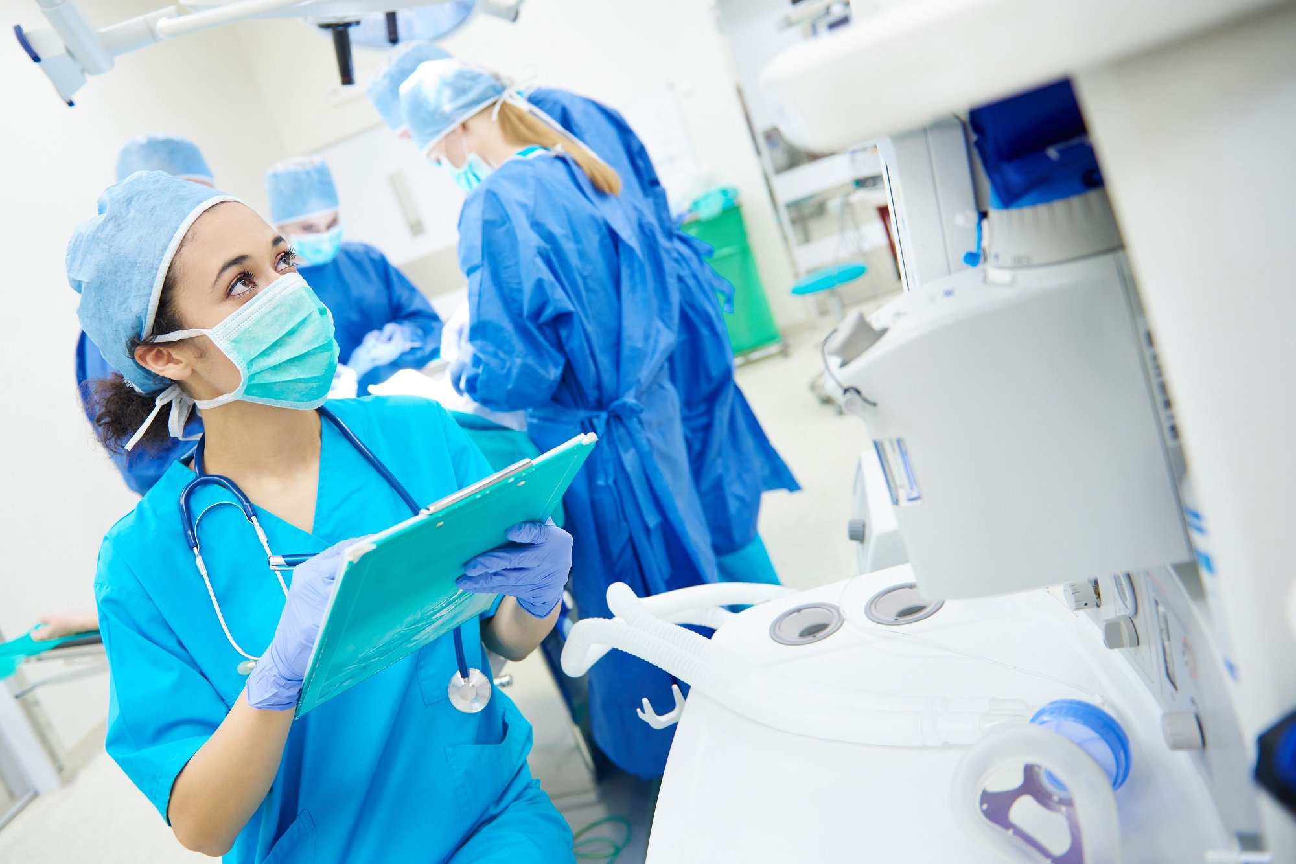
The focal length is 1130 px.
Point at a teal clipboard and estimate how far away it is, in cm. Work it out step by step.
Position in the image: (426, 572)
Edges: (297, 702), (590, 432)
Apparent size = √((590 − 297)² + (702 − 432)²) = 398 px
Real size ≈ 30.2 cm
Distance = focal length × real size / apparent size = 1130 × 30.2 / 398 = 85.7 cm
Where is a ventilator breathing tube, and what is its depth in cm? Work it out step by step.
Position in the image: (776, 686)
Edges: (570, 632), (1021, 721)
Apparent size = √((1021 − 570)² + (721 − 632)²) = 460 px
Real size ≈ 34.6 cm
Distance = focal length × real size / apparent size = 1130 × 34.6 / 460 = 85.0 cm
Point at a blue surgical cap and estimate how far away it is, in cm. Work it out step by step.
Position in the image: (132, 261)
Edges: (104, 357), (155, 171)
Apparent size = √((155 − 104)² + (357 − 171)²) = 193 px
Real size ≈ 17.6 cm
Distance = focal length × real size / apparent size = 1130 × 17.6 / 193 = 103.0 cm
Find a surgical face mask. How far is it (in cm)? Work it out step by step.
Position in the image: (263, 353)
Edges: (126, 444), (330, 315)
Apparent size = √((330 − 126)² + (444 − 315)²) = 241 px
Real size ≈ 23.4 cm
Distance = focal length × real size / apparent size = 1130 × 23.4 / 241 = 109.7 cm
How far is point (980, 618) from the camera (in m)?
0.91
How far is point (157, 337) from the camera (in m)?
1.05
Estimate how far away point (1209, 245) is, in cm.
51.7
